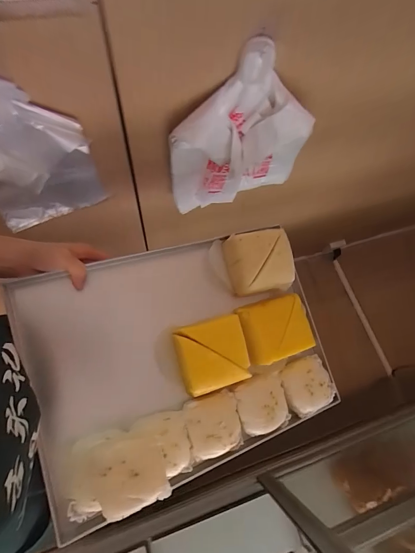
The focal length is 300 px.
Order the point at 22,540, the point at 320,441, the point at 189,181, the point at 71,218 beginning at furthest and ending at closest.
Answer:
1. the point at 320,441
2. the point at 71,218
3. the point at 189,181
4. the point at 22,540

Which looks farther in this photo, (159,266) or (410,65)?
(410,65)

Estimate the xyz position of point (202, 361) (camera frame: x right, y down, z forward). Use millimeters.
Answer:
(-7, 123, 434)

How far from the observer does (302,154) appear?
2.650ft

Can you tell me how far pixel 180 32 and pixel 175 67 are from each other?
88mm

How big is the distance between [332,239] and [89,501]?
4.826 feet

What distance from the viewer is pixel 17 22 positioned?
0.317 meters

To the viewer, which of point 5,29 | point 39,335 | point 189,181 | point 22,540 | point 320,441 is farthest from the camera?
point 320,441

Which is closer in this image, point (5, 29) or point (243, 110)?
point (5, 29)

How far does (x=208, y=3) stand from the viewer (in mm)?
272

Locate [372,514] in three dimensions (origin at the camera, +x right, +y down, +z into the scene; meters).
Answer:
(0.322, 0.466, 0.588)

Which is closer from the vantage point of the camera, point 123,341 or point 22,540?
point 22,540

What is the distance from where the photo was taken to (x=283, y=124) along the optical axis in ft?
1.592

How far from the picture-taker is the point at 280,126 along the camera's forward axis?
1.609 feet

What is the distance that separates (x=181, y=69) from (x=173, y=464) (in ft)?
1.803

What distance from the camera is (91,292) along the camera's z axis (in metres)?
0.531

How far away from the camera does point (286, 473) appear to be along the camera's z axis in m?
0.806

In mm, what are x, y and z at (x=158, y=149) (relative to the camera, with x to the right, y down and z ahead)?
(-89, -233, 550)

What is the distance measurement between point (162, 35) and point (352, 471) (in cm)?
100.3

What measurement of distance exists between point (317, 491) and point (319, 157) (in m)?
0.883

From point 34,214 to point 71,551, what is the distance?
801 millimetres

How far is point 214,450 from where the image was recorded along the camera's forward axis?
1.404ft

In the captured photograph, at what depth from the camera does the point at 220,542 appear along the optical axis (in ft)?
2.350
